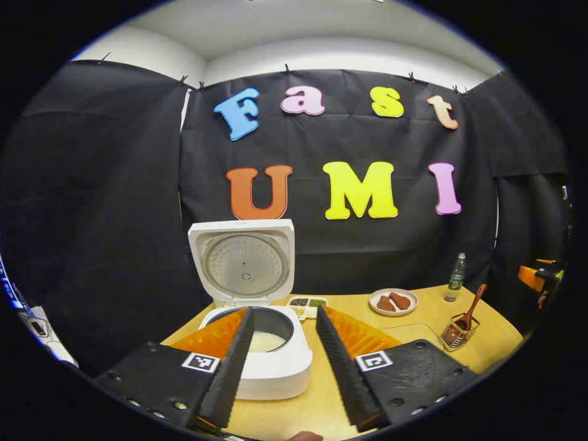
In this picture, how far from the camera is the surface at <218, 171> (millimetres)?
845 millimetres from the camera.

Is the surface at <176, 168> nearer to the point the photo was taken from than the surface at <190, 237>?
No

In this picture, how far from the camera is the surface at <308, 98> (millimetres)?
Estimated at 784 millimetres.

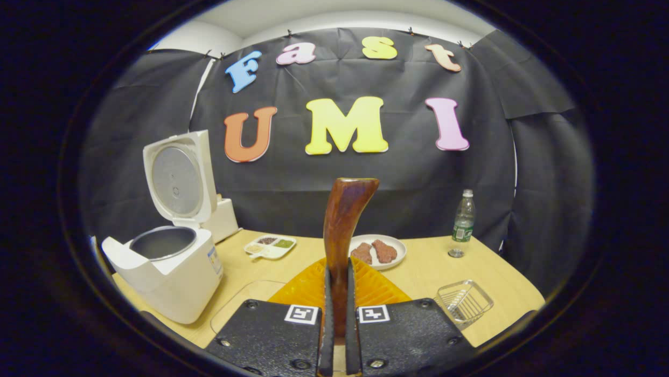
In this picture, how far from the camera is the surface at <260, 104> (millimetres)?
689 millimetres from the camera.

Is the surface at <256, 279> nearer to the point the photo was taken from than the surface at <408, 103>?
Yes

In this picture, how far from the camera is the surface at <359, 169> (millimetres)?
Estimated at 682 millimetres.

